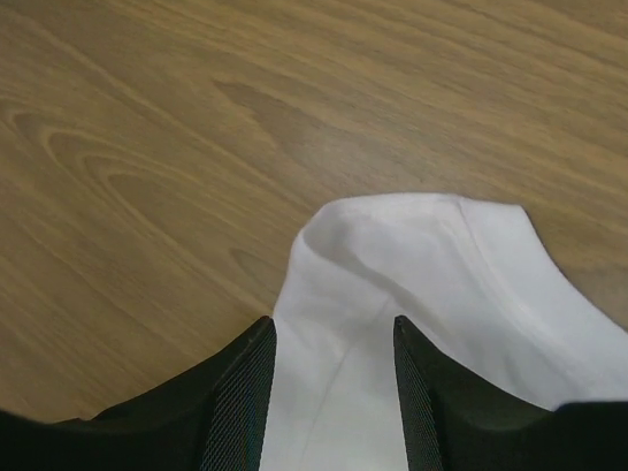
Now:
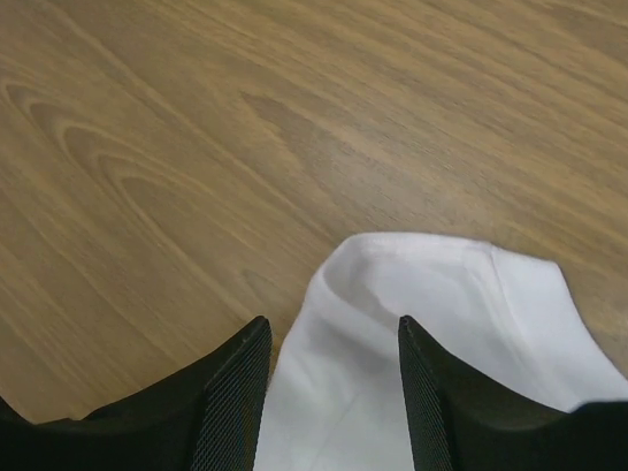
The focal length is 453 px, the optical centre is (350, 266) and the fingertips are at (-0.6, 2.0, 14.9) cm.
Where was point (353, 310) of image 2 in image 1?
[335, 272]
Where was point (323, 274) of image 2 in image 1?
[305, 241]
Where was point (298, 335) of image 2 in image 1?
[286, 301]
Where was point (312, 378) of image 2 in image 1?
[302, 338]
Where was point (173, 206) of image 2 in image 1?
[159, 197]
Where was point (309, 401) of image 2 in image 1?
[301, 360]
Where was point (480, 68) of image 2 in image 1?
[433, 32]
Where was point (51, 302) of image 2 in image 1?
[50, 303]
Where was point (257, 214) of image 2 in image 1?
[238, 195]
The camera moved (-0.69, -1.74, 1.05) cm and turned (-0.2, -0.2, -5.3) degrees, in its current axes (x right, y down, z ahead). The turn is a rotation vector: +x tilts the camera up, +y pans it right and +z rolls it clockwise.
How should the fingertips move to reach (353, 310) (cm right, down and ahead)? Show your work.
Match in image 1: (335, 272)
Lens distortion: small
Without the rotation = (335, 272) rotated by (0.2, 0.2, 5.3) degrees = (336, 269)
Parallax in y = 269 - 310 = -41 px
Pixels from centre = 269 - 266 = 3 px
Depth = (focal length · move down - pixels from centre · move ahead) / parallax = (453 · (-1.74) - 3 · 1.05) / (-41) = (-788.22 - 3.15) / (-41) = -791.37 / (-41) = 19.3 cm
Right of the camera = (x - centre x) · depth / focal length = (353 - 350) · 19.3 / 453 = 0.1 cm
Down from the camera = (y - centre y) · depth / focal length = (310 - 266) · 19.3 / 453 = 1.9 cm
From the fingertips = (right, down, depth) - fingertips = (0.1, 1.9, 19.3) - (-0.6, 2.0, 14.9) = (0.7, -0.1, 4.4) cm
Between the fingers? no
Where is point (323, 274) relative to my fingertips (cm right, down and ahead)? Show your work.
Match in image 1: (305, 241)
Lens distortion: small
Without the rotation = (305, 241) rotated by (0.2, 0.2, 5.3) degrees = (309, 235)
Parallax in y = 235 - 274 = -39 px
Pixels from centre = 235 - 266 = -31 px
Depth = (focal length · move down - pixels from centre · move ahead) / parallax = (453 · (-1.74) - (-31) · 1.05) / (-39) = (-788.22 - (-32.55)) / (-39) = -755.67 / (-39) = 19.4 cm
Right of the camera = (x - centre x) · depth / focal length = (323 - 350) · 19.4 / 453 = -1.2 cm
Down from the camera = (y - centre y) · depth / focal length = (274 - 266) · 19.4 / 453 = 0.3 cm
From the fingertips = (right, down, depth) - fingertips = (-1.2, 0.3, 19.4) - (-0.6, 2.0, 14.9) = (-0.6, -1.7, 4.5) cm
Between the fingers? no
